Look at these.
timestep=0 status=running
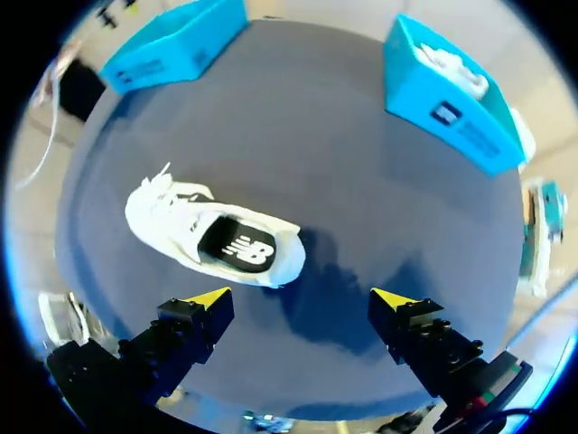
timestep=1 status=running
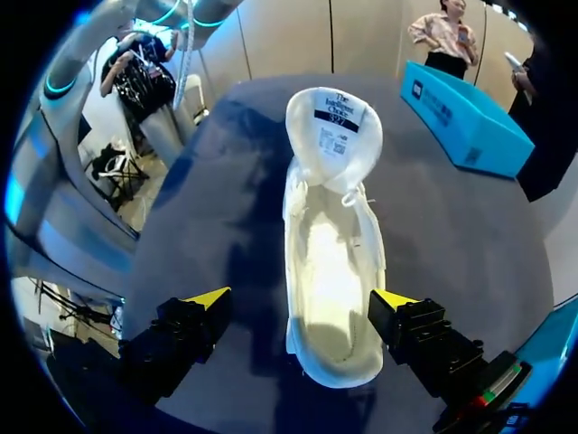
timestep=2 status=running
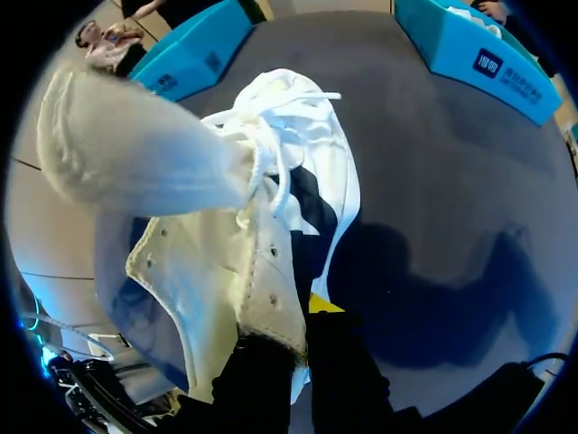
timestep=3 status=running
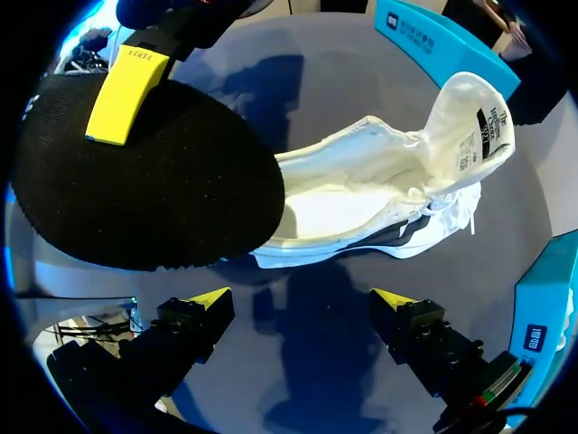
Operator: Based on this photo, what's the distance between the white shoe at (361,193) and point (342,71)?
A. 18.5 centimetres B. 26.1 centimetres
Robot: B
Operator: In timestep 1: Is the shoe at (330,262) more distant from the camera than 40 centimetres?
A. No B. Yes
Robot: A
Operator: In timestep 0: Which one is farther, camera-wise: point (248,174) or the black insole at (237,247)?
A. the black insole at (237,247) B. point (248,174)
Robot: B
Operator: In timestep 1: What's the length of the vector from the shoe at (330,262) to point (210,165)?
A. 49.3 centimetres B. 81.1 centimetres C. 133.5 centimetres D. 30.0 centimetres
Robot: D
